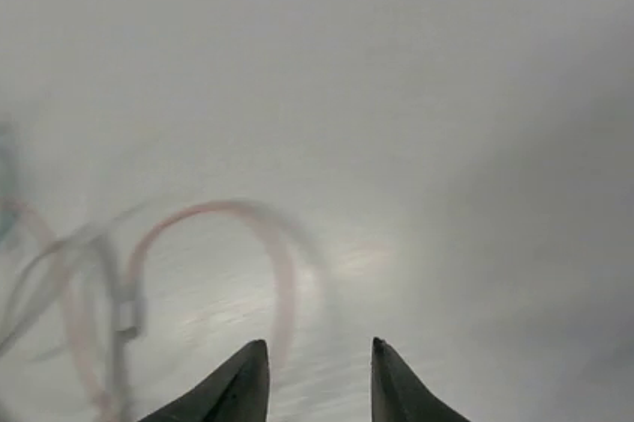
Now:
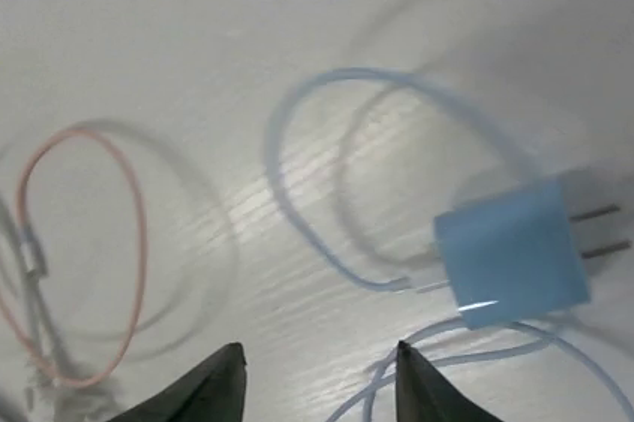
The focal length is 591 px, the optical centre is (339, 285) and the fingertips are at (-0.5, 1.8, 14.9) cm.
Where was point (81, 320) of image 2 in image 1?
[164, 389]
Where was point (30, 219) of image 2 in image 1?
[141, 279]
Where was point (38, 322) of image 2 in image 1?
[113, 382]
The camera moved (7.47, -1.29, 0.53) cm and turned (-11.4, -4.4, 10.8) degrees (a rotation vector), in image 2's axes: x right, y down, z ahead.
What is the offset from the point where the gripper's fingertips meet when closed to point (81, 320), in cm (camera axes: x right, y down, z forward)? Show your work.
Same point in image 1: (164, 389)
Lens distortion: small
Without the rotation = (164, 389) rotated by (11.4, 4.4, -10.8) degrees = (226, 296)
Disparity in x = 226 - 81 = 145 px
Pixels from centre = 226 - 339 = -113 px
Depth = (focal length · move right - pixels from centre · move ahead) / disparity = (591 · 7.47 - (-113) · 0.53) / 145 = (4414.77 - (-59.89)) / 145 = 4474.66 / 145 = 30.9 cm
Right of the camera = (x - centre x) · depth / focal length = (81 - 339) · 30.9 / 591 = -13.5 cm
Down from the camera = (y - centre y) · depth / focal length = (320 - 285) · 30.9 / 591 = 1.8 cm
From the fingertips = (right, down, depth) - fingertips = (-13.5, 1.8, 30.9) - (-0.5, 1.8, 14.9) = (-13.0, 0.0, 16.0) cm
Between the fingers? no
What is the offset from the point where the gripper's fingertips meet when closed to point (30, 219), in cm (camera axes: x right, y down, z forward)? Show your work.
Same point in image 1: (141, 279)
Lens distortion: small
Without the rotation = (141, 279) rotated by (11.4, 4.4, -10.8) degrees = (179, 195)
Disparity in x = 179 - 30 = 149 px
Pixels from centre = 179 - 339 = -160 px
Depth = (focal length · move right - pixels from centre · move ahead) / disparity = (591 · 7.47 - (-160) · 0.53) / 149 = (4414.77 - (-84.8)) / 149 = 4499.57 / 149 = 30.2 cm
Right of the camera ≈ -16.0 cm
Down from the camera ≈ -3.4 cm
From the fingertips = (right, down, depth) - fingertips = (-16.0, -3.4, 30.2) - (-0.5, 1.8, 14.9) = (-15.5, -5.2, 15.3) cm
Between the fingers? no
